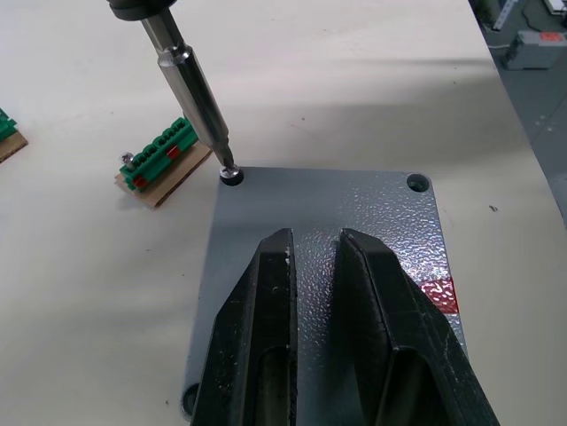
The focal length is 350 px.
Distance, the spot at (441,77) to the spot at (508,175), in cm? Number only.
8.2
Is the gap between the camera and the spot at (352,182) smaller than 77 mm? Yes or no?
no
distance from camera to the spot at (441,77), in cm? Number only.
22.8
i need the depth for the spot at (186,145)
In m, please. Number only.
0.184
